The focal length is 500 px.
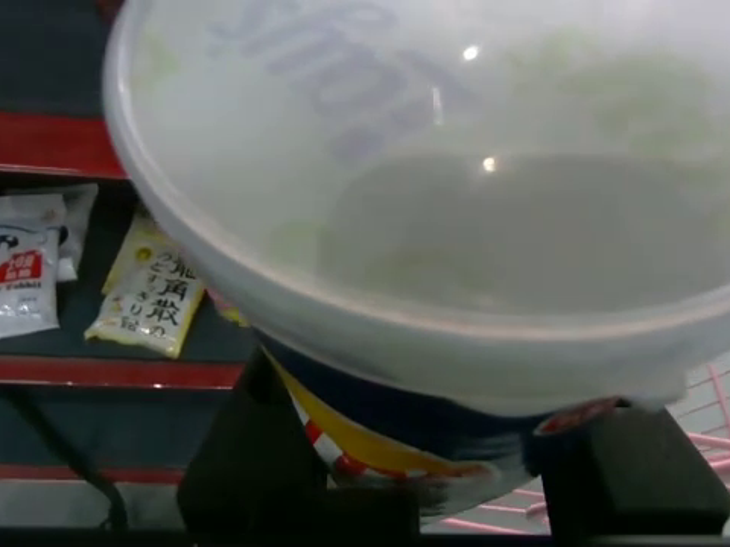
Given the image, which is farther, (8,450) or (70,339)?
(8,450)

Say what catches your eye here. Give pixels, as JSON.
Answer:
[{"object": "clear lid", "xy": [491, 183]}]

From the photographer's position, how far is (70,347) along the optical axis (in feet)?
2.24

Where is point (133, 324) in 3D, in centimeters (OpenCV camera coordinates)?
(-31.7, 7.0, 68.7)

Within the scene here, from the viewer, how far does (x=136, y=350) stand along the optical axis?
0.69 metres

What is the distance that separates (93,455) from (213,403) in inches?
9.46

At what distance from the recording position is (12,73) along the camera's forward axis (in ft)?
1.17

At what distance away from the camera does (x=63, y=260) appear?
2.368 ft

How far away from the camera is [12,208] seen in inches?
28.94

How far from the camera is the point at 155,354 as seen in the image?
2.240 ft

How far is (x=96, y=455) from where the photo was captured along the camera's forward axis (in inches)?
38.71

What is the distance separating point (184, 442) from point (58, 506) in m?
0.28

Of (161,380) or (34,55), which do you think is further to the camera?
(161,380)

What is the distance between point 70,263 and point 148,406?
1.382 feet

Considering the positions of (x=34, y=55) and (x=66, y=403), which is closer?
(x=34, y=55)

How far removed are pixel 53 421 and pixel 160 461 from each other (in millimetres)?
231

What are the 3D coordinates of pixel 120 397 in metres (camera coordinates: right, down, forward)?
(-0.504, 0.256, 1.036)

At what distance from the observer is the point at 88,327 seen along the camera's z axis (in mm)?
699
